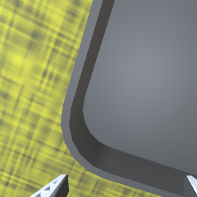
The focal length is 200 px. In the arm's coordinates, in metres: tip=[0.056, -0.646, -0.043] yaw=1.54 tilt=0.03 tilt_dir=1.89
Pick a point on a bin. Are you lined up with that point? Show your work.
Bin: pixel (186, 85)
Going straight down, the gripper lands at: (126, 180)
Error right in the image: about 0.057 m
Error up in the image: about 0.069 m
Image right, in the arm's axes = (cos(yaw), sin(yaw)) = (cos(1.54), sin(1.54)) = (0.031, 1.000)
Image up, in the arm's axes = (-sin(yaw), cos(yaw)) = (-1.000, 0.031)
Move = error right * image right + error up * image up = 0.057 * (0.031, 1.000) + 0.069 * (-1.000, 0.031) = (-0.067, 0.059) m
New position = tip + move = (0.056, -0.646) + (-0.067, 0.059) = (-0.011, -0.587) m
Length of the move = sqrt((-0.067)^2 + 0.059^2) = 0.089 m
Lined up (within 0.02 m)? 0.089 >= 0.02, so no
